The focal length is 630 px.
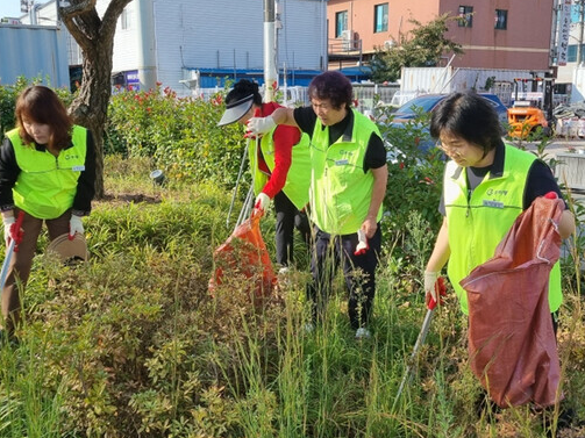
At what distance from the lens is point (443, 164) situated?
4.19 meters

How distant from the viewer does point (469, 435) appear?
84.0 inches

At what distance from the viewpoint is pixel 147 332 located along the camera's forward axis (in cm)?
251

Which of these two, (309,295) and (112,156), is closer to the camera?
(309,295)

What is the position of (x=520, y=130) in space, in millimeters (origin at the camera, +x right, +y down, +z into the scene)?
(1396, -541, 3833)

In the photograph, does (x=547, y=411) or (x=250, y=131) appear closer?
(x=547, y=411)

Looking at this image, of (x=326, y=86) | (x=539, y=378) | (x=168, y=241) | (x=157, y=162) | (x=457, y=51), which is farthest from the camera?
(x=457, y=51)

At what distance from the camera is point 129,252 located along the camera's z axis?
4444mm

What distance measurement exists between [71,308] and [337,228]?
1.43 m

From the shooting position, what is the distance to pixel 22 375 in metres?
2.37

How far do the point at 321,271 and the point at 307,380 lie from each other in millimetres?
1425

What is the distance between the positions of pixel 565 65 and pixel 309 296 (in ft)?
142

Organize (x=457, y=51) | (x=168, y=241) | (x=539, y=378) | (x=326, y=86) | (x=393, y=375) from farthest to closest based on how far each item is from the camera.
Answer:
(x=457, y=51) > (x=168, y=241) > (x=326, y=86) > (x=393, y=375) > (x=539, y=378)

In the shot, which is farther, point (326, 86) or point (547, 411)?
point (326, 86)

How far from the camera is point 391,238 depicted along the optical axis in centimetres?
427

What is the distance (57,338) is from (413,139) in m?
2.92

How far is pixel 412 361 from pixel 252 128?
1.87 metres

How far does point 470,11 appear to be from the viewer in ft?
113

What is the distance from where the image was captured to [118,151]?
9.64 m

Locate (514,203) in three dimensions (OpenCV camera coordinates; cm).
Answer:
(82, -6, 230)

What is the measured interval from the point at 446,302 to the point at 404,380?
2.36 ft

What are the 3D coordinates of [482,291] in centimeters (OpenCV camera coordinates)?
(61, 23, 201)

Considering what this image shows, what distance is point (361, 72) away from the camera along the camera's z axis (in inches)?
1371
